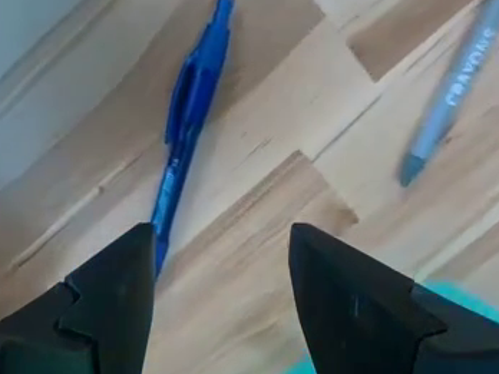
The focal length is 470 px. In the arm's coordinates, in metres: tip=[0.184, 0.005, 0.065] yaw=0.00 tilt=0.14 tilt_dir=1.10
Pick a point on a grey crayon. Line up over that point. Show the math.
Grey crayon: pixel (453, 85)
Going straight down, the gripper lands at: (200, 168)
Offset right in the picture ~ 0.102 m
Offset up in the picture ~ 0.033 m
Picture right, in the arm's axes = (cos(yaw), sin(yaw)) = (cos(0.00), sin(0.00)) = (1.000, 0.000)
Picture up, in the arm's axes = (-sin(yaw), cos(yaw)) = (0.000, 1.000)
Move = offset right * picture right + offset up * picture up = 0.102 * (1.000, 0.000) + 0.033 * (0.000, 1.000) = (0.102, 0.033) m
New position = tip + move = (0.184, 0.005) + (0.102, 0.033) = (0.286, 0.038) m
Distance to move = sqrt(0.102**2 + 0.033**2) = 0.107 m
Lined up already (within 0.02 m)? 0.107 >= 0.02, so no
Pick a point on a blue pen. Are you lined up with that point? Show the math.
Blue pen: pixel (188, 105)
Going straight down, the gripper lands at: (200, 168)
Offset right in the picture ~ -0.005 m
Offset up in the picture ~ 0.026 m
Picture right, in the arm's axes = (cos(yaw), sin(yaw)) = (cos(0.00), sin(0.00)) = (1.000, 0.000)
Picture up, in the arm's axes = (-sin(yaw), cos(yaw)) = (0.000, 1.000)
Move = offset right * picture right + offset up * picture up = -0.005 * (1.000, 0.000) + 0.026 * (0.000, 1.000) = (-0.005, 0.026) m
New position = tip + move = (0.184, 0.005) + (-0.005, 0.026) = (0.179, 0.031) m
Distance to move = sqrt((-0.005)**2 + 0.026**2) = 0.026 m
Lined up (within 0.02 m)? 0.026 >= 0.02, so no
